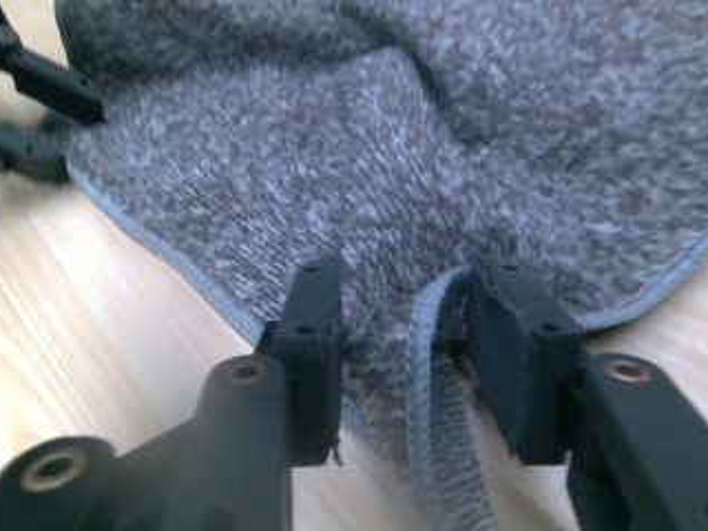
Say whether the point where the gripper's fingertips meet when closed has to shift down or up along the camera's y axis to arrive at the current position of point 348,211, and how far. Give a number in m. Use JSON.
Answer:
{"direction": "up", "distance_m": 0.025}

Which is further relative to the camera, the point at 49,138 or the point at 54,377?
the point at 49,138

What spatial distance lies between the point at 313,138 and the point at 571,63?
9.9cm

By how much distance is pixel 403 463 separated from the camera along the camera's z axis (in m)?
0.097

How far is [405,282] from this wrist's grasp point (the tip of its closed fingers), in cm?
1.9

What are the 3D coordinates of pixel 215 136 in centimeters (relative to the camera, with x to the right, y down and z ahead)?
(-5.7, -5.4, 20.0)

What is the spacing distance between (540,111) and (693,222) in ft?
0.230

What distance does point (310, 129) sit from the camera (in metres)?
0.190

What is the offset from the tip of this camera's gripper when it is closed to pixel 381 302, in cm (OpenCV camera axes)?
(-0.4, 0.3, 1.5)

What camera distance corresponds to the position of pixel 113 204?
0.196m

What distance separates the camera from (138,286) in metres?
0.172

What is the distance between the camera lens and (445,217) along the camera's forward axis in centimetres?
14.2

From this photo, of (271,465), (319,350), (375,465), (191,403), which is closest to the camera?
(271,465)

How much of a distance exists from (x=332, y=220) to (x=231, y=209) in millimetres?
40

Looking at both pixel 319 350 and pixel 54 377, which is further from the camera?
pixel 54 377

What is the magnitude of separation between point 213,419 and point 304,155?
13.6 centimetres

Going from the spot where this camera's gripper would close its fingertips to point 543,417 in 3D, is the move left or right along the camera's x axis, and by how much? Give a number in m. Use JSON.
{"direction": "right", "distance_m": 0.019}

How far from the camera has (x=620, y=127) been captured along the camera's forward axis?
0.150m

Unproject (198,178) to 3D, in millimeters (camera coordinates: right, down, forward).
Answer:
(-61, -34, 188)

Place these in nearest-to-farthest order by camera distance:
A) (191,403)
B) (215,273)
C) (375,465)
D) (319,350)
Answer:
(319,350)
(375,465)
(191,403)
(215,273)

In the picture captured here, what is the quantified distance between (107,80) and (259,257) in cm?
14.7

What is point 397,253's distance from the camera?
5.46 inches

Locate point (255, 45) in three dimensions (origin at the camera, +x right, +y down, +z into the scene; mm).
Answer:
(-44, -100, 217)

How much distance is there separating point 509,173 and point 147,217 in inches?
5.30

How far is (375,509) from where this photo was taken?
10.7 cm

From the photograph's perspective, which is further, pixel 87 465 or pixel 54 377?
pixel 54 377

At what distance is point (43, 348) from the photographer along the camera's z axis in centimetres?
16.8
